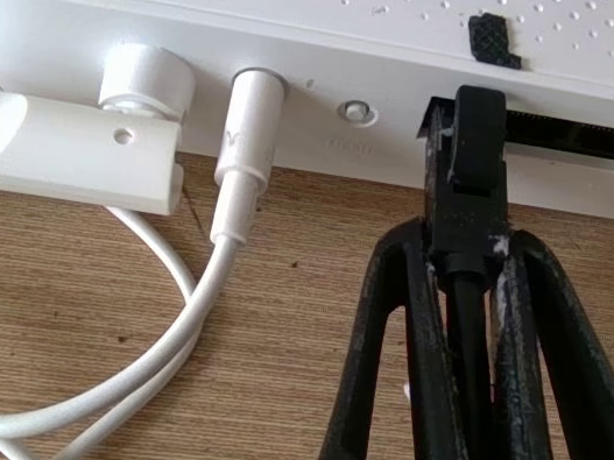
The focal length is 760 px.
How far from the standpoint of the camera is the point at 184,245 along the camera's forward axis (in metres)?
0.144

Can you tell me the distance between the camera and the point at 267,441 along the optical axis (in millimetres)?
130

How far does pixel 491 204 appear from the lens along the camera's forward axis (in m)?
0.108

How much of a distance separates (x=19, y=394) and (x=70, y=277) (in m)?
0.022

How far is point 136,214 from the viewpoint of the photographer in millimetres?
145

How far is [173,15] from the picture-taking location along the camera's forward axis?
116 mm

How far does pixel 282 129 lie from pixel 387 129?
19 millimetres

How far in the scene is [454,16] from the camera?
12.1cm

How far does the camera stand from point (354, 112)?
0.128 metres

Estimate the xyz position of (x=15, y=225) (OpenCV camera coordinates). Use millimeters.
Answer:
(-52, -1, 144)

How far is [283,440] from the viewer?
0.427 ft

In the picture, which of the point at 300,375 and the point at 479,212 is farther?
the point at 300,375

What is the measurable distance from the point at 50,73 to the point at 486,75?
0.231 ft

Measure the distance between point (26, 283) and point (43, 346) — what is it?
1.2 centimetres

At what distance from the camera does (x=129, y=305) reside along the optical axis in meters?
0.139

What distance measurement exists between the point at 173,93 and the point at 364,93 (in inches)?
1.18

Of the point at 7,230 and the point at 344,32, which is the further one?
the point at 7,230

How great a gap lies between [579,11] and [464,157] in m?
0.037

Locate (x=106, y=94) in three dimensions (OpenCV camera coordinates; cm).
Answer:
(-3.0, -2.0, 12.0)

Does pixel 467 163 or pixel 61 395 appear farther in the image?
pixel 61 395

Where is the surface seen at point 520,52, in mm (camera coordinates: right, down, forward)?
(34, -28, 119)
